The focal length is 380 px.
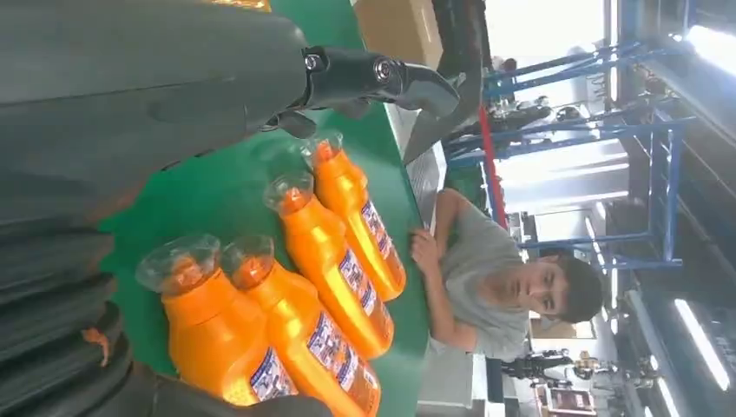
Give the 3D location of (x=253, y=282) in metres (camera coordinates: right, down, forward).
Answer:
(-0.097, 0.062, 0.327)

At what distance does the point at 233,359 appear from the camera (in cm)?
25.6

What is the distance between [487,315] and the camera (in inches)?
39.40

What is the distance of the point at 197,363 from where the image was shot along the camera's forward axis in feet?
0.819

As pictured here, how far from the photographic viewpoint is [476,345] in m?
1.002

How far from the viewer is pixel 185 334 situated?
9.86 inches

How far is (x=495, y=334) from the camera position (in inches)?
39.76

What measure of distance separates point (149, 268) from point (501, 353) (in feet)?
3.268

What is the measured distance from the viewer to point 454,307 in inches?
40.24

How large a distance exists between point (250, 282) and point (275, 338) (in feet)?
0.185

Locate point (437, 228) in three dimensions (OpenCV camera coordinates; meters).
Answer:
(0.220, 0.051, 1.132)

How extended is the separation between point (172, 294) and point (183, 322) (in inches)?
0.81

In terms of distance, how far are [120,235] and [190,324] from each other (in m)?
0.080

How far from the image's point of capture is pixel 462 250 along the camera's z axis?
3.543 feet

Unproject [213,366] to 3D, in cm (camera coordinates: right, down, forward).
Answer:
(-10.1, 10.4, 25.0)

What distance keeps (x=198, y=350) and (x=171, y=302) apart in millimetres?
37

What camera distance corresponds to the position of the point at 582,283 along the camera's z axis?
0.858 metres
